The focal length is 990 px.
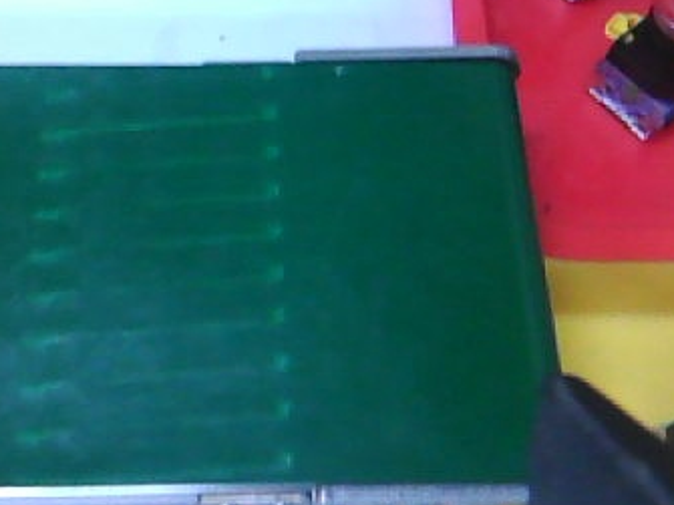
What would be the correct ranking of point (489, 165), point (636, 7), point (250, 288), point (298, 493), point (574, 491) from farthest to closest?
1. point (636, 7)
2. point (489, 165)
3. point (250, 288)
4. point (298, 493)
5. point (574, 491)

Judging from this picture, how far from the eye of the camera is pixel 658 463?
0.10 metres

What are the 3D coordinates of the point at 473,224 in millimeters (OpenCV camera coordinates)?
(44, -9, 327)

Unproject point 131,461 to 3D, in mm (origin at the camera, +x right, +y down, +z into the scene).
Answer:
(-60, 61, 288)

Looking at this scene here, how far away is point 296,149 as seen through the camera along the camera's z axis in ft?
1.09

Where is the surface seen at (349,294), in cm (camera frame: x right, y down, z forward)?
(0.4, 1.3, 31.4)

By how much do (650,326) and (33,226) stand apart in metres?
0.23

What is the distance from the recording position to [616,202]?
0.41m

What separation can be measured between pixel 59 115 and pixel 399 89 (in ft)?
0.39

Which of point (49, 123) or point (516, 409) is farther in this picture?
point (49, 123)

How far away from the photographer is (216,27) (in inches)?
17.00

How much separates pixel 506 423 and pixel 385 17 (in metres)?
0.21

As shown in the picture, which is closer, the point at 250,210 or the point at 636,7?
the point at 250,210

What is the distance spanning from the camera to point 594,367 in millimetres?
384

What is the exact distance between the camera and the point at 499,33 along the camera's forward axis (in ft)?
1.46

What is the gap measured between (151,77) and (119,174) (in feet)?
0.13

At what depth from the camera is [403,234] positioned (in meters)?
0.32

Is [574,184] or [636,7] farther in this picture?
[636,7]

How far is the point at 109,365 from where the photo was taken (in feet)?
0.98

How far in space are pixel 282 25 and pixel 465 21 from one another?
0.08m

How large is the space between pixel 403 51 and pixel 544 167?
0.10 meters

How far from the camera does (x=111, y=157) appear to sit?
0.32m

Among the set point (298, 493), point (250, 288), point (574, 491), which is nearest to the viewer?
point (574, 491)
